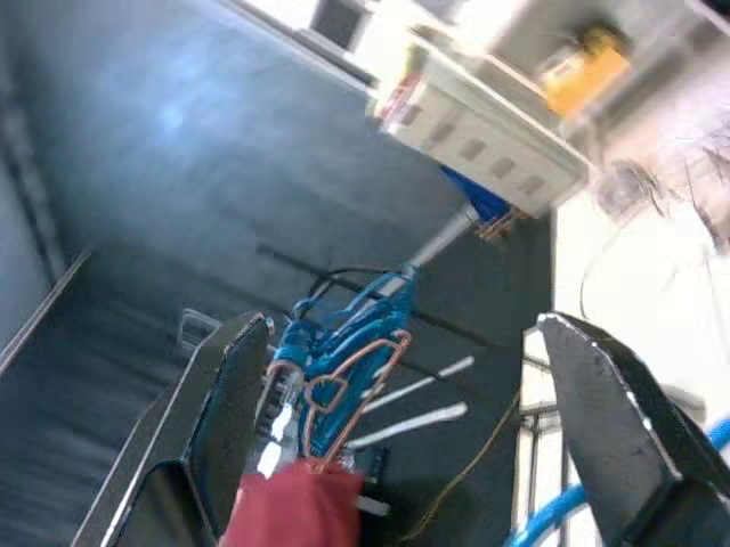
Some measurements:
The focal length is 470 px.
What's the camera depth reading for pixel (233, 391)? Tell me briefly.
Its depth is about 8.1 cm.
Report the depth value at pixel (641, 389). Tell me briefly.
Maybe 7.4 cm.
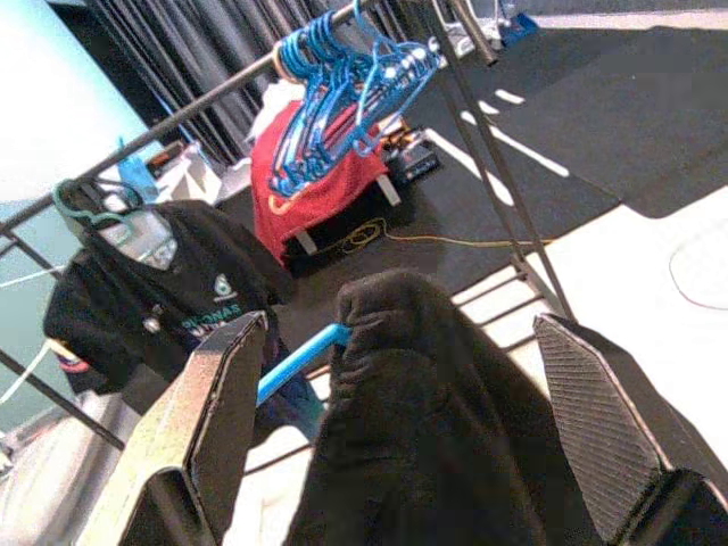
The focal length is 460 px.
What's the camera depth reading for pixel (190, 265)? Tell me briefly.
Its depth is about 86.1 cm.
Report the depth value at pixel (141, 264). Tell me briefly.
Maybe 80.8 cm.
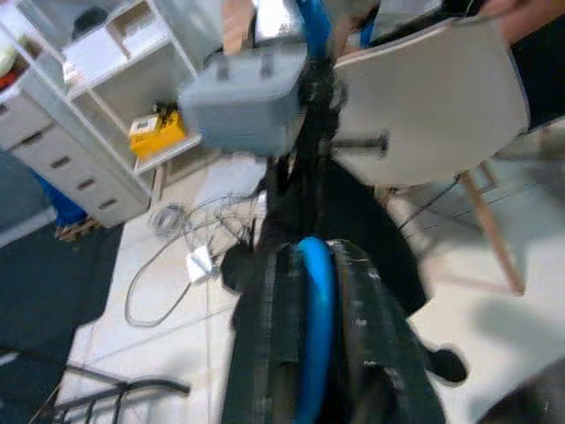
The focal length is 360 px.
What's the camera depth reading for pixel (483, 288)? Tell me briefly.
Its depth is about 91.6 cm.
Report the depth value at pixel (197, 279). Tell me briefly.
Maybe 126.4 cm.
